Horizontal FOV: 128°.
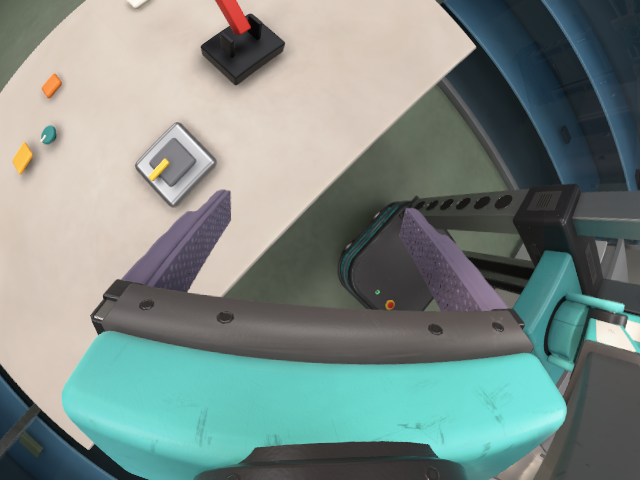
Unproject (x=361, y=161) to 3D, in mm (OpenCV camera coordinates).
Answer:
(225, -426, 1500)

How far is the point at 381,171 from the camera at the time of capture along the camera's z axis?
153.3 centimetres

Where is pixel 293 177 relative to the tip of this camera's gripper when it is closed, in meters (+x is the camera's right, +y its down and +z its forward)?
(-0.052, -0.107, 0.361)

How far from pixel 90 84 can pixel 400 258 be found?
132.1 cm

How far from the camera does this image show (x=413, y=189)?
5.225 ft

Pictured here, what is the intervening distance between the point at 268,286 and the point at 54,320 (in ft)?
3.422

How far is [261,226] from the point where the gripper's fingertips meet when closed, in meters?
0.371

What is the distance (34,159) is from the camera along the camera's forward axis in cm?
40.6

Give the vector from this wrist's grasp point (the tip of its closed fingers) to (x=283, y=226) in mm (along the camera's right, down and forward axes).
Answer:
(-72, -8, 363)

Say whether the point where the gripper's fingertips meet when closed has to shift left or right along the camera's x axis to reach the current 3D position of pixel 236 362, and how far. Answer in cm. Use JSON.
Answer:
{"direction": "left", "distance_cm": 1.7}

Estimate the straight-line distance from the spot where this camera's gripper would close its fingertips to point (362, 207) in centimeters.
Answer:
134.0

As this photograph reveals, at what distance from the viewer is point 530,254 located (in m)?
0.652

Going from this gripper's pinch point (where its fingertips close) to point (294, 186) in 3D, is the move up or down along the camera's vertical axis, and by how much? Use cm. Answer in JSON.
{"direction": "up", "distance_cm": 8.9}

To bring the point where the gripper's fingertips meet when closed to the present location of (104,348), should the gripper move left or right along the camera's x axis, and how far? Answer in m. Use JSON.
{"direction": "left", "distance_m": 0.050}

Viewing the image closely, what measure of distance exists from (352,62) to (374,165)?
0.965m

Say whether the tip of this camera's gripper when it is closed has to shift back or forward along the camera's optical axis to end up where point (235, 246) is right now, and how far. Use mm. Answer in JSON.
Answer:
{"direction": "forward", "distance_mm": 342}

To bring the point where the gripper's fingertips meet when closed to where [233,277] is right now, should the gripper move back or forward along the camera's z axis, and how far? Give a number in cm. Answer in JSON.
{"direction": "forward", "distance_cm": 34.5}

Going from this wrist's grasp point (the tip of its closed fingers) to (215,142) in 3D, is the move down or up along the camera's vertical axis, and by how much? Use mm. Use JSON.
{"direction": "up", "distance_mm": 176}

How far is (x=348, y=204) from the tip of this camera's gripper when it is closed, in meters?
1.310

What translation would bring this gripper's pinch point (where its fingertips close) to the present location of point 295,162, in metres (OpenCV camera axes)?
(-0.049, -0.139, 0.360)
